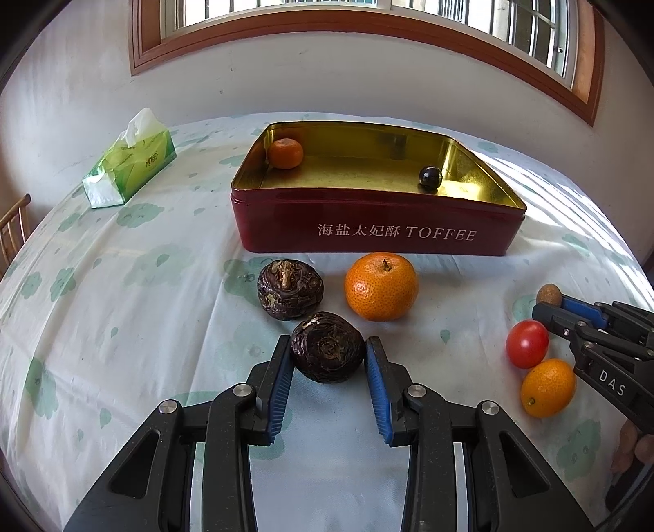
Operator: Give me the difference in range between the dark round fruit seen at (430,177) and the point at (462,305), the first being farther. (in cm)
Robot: Roughly 9.1 centimeters
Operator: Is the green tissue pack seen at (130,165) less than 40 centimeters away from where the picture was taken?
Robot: Yes
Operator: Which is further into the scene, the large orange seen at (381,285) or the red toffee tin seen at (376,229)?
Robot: The red toffee tin
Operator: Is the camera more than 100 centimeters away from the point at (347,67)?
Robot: No
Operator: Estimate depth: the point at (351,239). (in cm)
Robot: Roughly 17.3 centimeters
